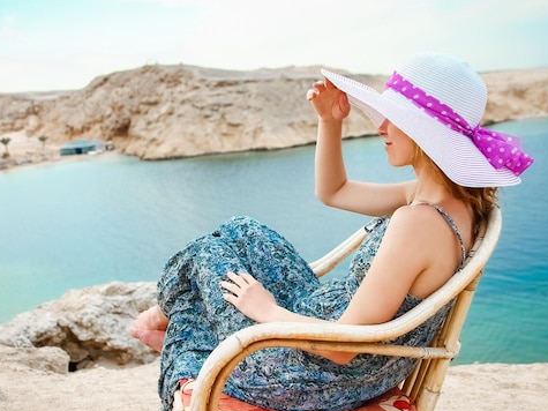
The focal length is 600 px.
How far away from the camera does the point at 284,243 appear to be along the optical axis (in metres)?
2.03

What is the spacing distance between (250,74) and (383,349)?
42.3 metres

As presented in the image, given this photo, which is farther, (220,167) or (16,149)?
(16,149)

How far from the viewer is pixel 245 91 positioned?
1325 inches

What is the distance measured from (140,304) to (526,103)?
37573mm

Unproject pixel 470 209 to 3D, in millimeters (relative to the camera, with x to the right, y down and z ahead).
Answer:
(542, 11, 1685)

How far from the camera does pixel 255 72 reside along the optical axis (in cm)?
4450

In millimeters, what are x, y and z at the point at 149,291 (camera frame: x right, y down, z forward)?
(-1182, 815, 5700)

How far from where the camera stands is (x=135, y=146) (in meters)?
34.3

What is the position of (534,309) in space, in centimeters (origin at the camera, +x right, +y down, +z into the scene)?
(325, 130, 762)

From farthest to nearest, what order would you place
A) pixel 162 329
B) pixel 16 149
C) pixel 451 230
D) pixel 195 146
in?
pixel 16 149, pixel 195 146, pixel 162 329, pixel 451 230

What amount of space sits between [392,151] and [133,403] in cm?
252

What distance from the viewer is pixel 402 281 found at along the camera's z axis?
149 cm

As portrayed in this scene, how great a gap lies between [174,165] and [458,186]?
27178 millimetres

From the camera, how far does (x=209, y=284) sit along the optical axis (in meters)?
1.87

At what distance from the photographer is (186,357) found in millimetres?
1856

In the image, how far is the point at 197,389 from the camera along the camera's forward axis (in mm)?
1515

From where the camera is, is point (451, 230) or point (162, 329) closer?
point (451, 230)

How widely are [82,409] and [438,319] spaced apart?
7.93ft

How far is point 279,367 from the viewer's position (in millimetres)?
1695

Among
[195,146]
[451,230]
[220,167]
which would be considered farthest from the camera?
[195,146]

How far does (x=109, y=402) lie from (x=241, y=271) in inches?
82.4

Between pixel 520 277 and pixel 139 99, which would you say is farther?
pixel 139 99
